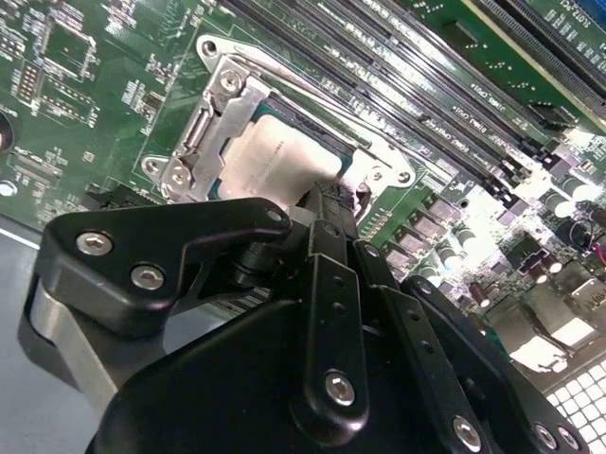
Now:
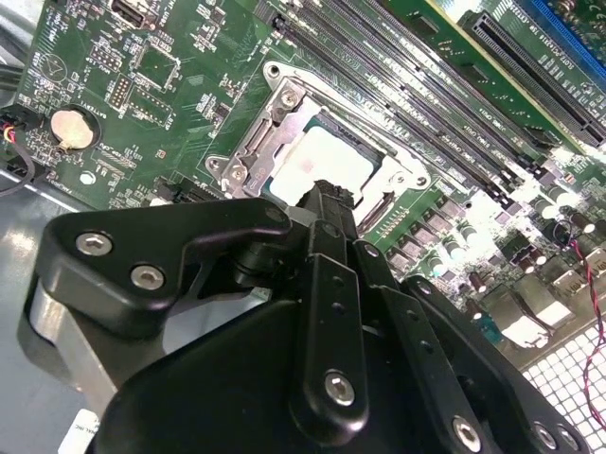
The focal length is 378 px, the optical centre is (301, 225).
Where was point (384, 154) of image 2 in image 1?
[355, 146]
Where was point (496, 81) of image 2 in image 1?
[489, 43]
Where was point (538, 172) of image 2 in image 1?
[548, 161]
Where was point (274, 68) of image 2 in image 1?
[210, 45]
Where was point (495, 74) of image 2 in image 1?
[487, 33]
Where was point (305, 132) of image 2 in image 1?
[254, 123]
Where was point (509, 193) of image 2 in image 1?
[513, 188]
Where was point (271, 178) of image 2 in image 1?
[219, 180]
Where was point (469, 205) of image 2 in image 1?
[464, 204]
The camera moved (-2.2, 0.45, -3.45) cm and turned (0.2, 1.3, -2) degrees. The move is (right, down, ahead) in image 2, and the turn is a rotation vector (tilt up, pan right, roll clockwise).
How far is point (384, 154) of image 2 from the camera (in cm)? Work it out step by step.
Match in image 1: (355, 146)
Lens distortion: small
With the camera's turn undone = (355, 146) rotated by (-0.2, -1.3, 2) degrees = (349, 149)
Disparity in x = 349 − 384 = -35 px
Pixels from centre = 349 − 301 = 48 px
Depth = (focal length × move right − pixels from centre × move ahead) / disparity = (378 × (-2.2) − 48 × (-3.45)) / (-35) = (-831.6 − (-165.6)) / (-35) = -666 / (-35) = 19.0 cm
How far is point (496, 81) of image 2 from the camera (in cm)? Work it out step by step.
Match in image 1: (489, 43)
Lens distortion: small
With the camera's turn undone = (489, 43) rotated by (-0.2, -1.3, 2) degrees = (484, 53)
Disparity in y = 53 − 81 = -28 px
Pixels from centre = 53 − 225 = -172 px
Depth = (focal length × move down − pixels from centre × move ahead) / disparity = (378 × 0.45 − (-172) × (-3.45)) / (-28) = (170.1 − 593.4) / (-28) = -423.3 / (-28) = 15.1 cm
